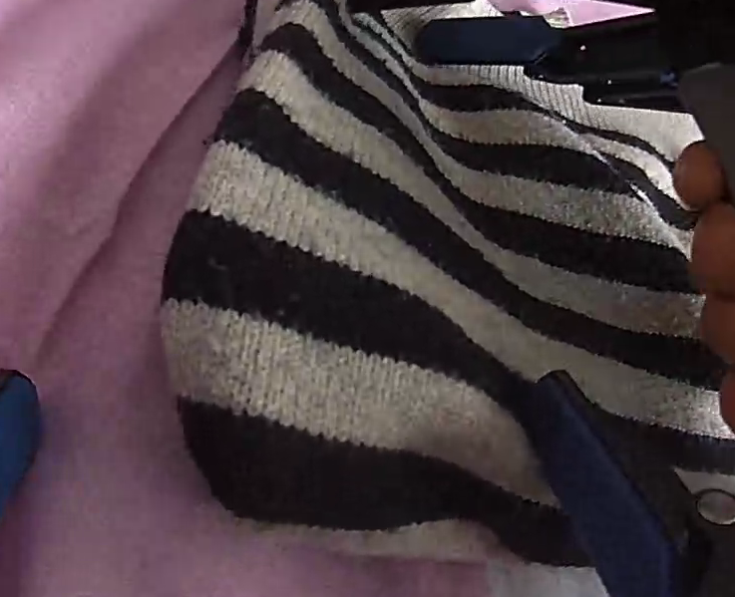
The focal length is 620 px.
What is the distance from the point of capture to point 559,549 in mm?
122

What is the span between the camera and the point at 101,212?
114 mm

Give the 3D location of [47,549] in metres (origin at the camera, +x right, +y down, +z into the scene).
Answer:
(-0.049, 0.042, 0.083)

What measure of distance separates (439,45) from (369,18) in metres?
0.04

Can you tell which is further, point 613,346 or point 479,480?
point 613,346

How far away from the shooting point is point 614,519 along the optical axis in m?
0.08

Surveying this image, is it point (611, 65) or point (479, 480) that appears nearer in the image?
point (479, 480)

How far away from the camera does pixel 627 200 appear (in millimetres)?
174

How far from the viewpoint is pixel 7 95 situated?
114 mm

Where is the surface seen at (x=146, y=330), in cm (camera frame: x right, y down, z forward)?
(-4.1, 0.7, 10.9)

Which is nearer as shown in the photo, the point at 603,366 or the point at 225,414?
the point at 225,414

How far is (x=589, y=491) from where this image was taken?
0.298 ft

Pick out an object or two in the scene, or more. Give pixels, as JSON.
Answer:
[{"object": "folded black-and-cream striped sweater", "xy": [392, 273]}]

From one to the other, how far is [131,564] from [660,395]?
13.1 centimetres

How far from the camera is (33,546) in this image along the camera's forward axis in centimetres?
8.2

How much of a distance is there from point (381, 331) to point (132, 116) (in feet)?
0.25

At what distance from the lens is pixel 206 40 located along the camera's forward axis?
0.508 feet

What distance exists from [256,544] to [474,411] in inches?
1.83
